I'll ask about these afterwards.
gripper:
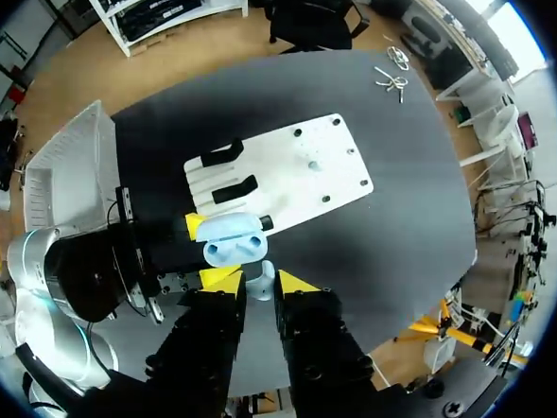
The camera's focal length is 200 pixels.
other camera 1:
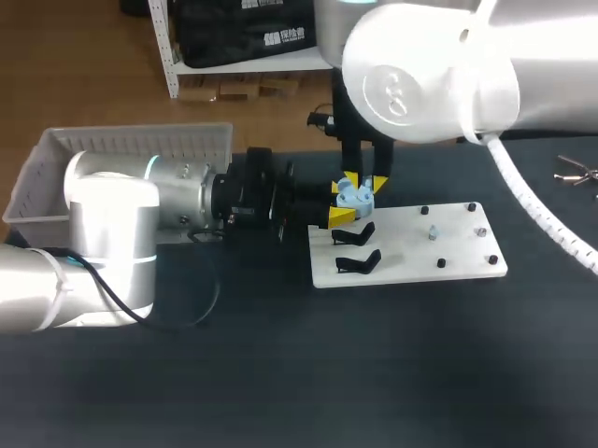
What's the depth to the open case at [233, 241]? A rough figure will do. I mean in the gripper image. Approx. 0.15 m.
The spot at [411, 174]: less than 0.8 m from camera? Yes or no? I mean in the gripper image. Yes.
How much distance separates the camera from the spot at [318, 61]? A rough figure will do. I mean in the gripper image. Approx. 0.35 m.
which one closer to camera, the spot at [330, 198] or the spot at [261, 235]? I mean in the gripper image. The spot at [261, 235].
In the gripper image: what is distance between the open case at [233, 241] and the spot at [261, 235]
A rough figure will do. Approx. 0.02 m.
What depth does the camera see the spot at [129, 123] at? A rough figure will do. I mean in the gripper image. Approx. 0.30 m.
